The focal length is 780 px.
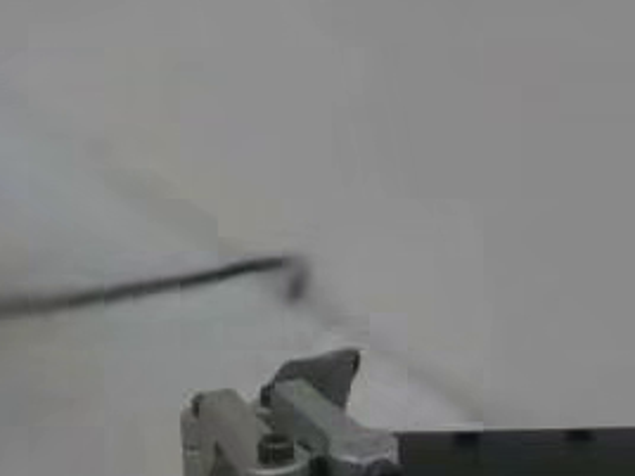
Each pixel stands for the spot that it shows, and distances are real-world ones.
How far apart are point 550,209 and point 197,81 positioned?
245 mm

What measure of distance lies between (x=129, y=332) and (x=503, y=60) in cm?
26.6

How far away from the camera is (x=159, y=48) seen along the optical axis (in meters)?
0.524

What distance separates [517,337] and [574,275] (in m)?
0.055

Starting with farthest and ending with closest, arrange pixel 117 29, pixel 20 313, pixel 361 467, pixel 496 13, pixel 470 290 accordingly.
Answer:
pixel 117 29, pixel 20 313, pixel 470 290, pixel 496 13, pixel 361 467

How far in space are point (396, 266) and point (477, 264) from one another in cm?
5.5

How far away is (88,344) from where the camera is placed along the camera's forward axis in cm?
47.6

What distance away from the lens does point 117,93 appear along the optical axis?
564mm

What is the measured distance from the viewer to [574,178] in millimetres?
373

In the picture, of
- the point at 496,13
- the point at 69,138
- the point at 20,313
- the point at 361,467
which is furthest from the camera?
the point at 69,138

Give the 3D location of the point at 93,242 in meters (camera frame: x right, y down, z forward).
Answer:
(-0.141, 0.002, 0.551)

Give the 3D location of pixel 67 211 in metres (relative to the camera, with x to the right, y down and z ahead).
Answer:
(-0.163, -0.019, 0.574)

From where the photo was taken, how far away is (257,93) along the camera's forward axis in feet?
1.594

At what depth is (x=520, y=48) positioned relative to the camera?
1.208 ft

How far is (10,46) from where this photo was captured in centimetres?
60.6

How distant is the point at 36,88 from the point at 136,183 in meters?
0.101

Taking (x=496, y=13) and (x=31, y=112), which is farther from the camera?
(x=31, y=112)

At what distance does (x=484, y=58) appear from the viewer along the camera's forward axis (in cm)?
38.2

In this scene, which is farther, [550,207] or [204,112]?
[204,112]

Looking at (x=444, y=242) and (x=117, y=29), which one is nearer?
(x=444, y=242)

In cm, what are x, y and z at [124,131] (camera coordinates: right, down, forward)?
(-12.9, -7.4, 57.6)

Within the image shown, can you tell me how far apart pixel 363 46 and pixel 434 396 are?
0.211 m

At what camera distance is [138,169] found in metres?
0.578
